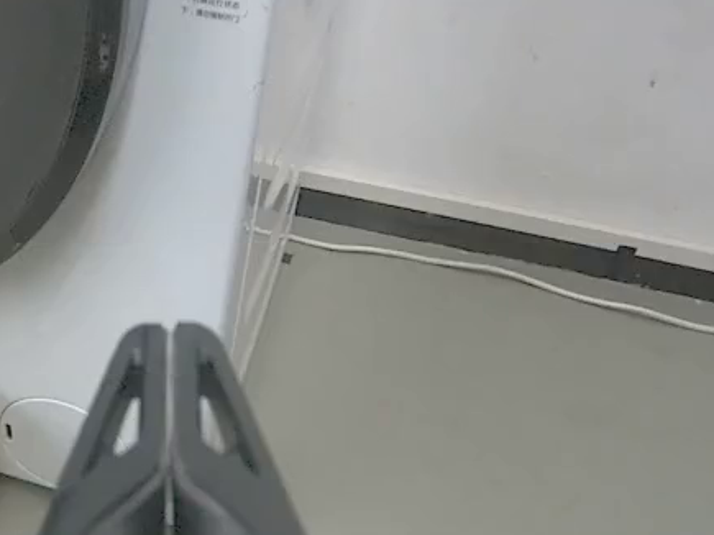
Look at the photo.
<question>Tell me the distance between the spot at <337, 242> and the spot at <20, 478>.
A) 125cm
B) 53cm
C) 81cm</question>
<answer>B</answer>
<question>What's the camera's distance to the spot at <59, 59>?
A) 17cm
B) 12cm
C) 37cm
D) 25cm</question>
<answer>C</answer>
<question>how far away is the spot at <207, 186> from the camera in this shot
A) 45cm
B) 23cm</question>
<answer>A</answer>
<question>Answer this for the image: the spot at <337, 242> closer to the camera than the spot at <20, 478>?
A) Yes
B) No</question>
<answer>B</answer>
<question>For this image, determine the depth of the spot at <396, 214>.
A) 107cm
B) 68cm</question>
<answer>A</answer>
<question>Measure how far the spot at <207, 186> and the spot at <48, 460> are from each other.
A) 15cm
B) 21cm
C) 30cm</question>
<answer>C</answer>
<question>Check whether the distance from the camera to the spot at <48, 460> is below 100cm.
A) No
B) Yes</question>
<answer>B</answer>
